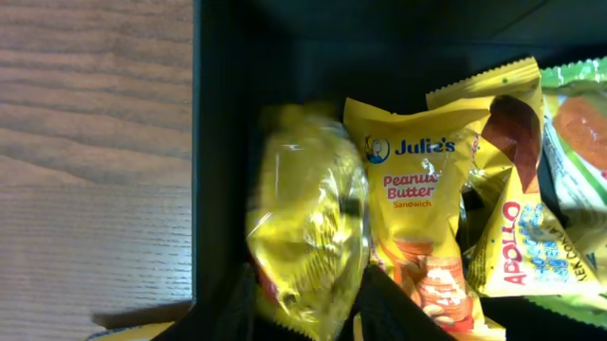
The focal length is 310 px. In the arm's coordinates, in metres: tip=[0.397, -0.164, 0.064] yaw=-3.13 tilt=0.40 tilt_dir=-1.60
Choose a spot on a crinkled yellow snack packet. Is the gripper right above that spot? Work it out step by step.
Crinkled yellow snack packet: pixel (308, 218)
Where the gripper would land: (302, 226)
Error right in the picture ≈ 0.001 m
Error up in the picture ≈ 0.018 m
Picture right, in the arm's axes = (cos(yaw), sin(yaw)) = (cos(-3.13), sin(-3.13)) = (-1.000, -0.012)
Picture up, in the arm's axes = (-sin(yaw), cos(yaw)) = (0.012, -1.000)
Move = error right × picture right + error up × picture up = 0.001 × (-1.000, -0.012) + 0.018 × (0.012, -1.000) = (-0.001, -0.018) m
New position = tip + move = (0.397, -0.164) + (-0.001, -0.018) = (0.396, -0.182) m
Distance to move = √((-0.001)² + (-0.018)²) = 0.018 m
Lined up (within 0.02 m)? 0.018 < 0.02, so yes
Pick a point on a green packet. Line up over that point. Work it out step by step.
Green packet: pixel (579, 134)
Where the gripper would land: (302, 226)
Error right in the picture ≈ 0.122 m
Error up in the picture ≈ 0.050 m
Picture right, in the arm's axes = (cos(yaw), sin(yaw)) = (cos(-3.13), sin(-3.13)) = (-1.000, -0.012)
Picture up, in the arm's axes = (-sin(yaw), cos(yaw)) = (0.012, -1.000)
Move = error right × picture right + error up × picture up = 0.122 × (-1.000, -0.012) + 0.050 × (0.012, -1.000) = (-0.121, -0.051) m
New position = tip + move = (0.397, -0.164) + (-0.121, -0.051) = (0.276, -0.215) m
Distance to move = √((-0.121)² + (-0.051)²) = 0.131 m
Lined up before the move (within 0.02 m)? 0.131 ≥ 0.02, so no
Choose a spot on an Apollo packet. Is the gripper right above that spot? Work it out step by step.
Apollo packet: pixel (517, 238)
Where the gripper would land: (302, 226)
Error right in the picture ≈ 0.089 m
Error up in the picture ≈ 0.005 m (measured in the arm's xy plane; from this camera angle, the point appears below the landing spot)
Picture right, in the arm's axes = (cos(yaw), sin(yaw)) = (cos(-3.13), sin(-3.13)) = (-1.000, -0.012)
Picture up, in the arm's axes = (-sin(yaw), cos(yaw)) = (0.012, -1.000)
Move = error right × picture right + error up × picture up = 0.089 × (-1.000, -0.012) + 0.005 × (0.012, -1.000) = (-0.089, -0.006) m
New position = tip + move = (0.397, -0.164) + (-0.089, -0.006) = (0.308, -0.170) m
Distance to move = √((-0.089)² + (-0.006)²) = 0.089 m
Lined up (within 0.02 m)? 0.089 ≥ 0.02, so no
